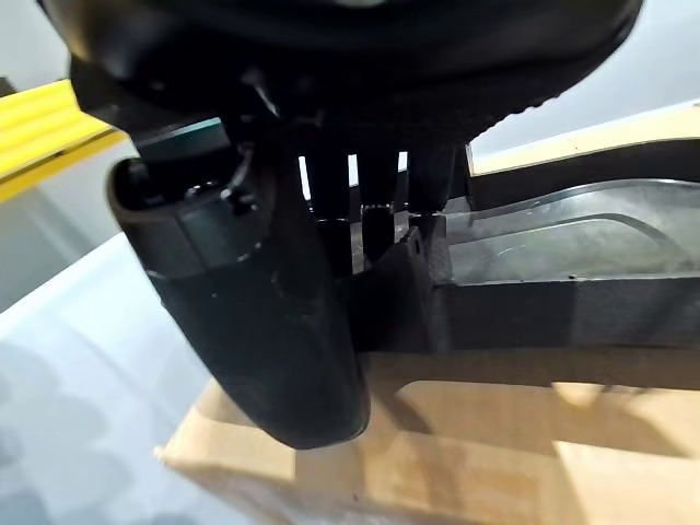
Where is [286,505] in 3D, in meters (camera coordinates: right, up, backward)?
(-0.023, -0.083, -0.117)

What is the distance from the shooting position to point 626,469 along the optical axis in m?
0.083

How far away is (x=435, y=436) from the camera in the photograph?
0.332 feet

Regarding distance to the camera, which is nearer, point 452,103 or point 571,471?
point 452,103

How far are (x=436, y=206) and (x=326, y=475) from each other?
0.102 meters

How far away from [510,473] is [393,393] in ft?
0.130

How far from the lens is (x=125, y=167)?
0.177ft

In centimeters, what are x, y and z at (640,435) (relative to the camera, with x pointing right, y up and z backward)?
(7.7, -4.4, -8.7)

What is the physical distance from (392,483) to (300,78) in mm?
106

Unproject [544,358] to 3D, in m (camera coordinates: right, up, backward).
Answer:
(0.065, -0.029, -0.110)

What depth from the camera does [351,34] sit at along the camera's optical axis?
4.2 centimetres

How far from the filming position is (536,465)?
0.295ft

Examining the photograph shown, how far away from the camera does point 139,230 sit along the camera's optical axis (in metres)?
0.049

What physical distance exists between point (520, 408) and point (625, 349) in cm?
3.8

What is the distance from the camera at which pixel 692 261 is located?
0.359 ft

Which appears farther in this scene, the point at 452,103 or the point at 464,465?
the point at 464,465

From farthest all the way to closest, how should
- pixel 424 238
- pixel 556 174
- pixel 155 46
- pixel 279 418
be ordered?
pixel 556 174 > pixel 424 238 > pixel 279 418 > pixel 155 46

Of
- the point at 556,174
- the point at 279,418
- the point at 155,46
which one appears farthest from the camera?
the point at 556,174

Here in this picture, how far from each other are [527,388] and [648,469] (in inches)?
1.26

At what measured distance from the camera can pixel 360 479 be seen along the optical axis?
103 mm

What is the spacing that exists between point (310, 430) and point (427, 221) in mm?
80

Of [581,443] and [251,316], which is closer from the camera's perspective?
[251,316]

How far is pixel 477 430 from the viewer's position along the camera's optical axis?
0.099 metres
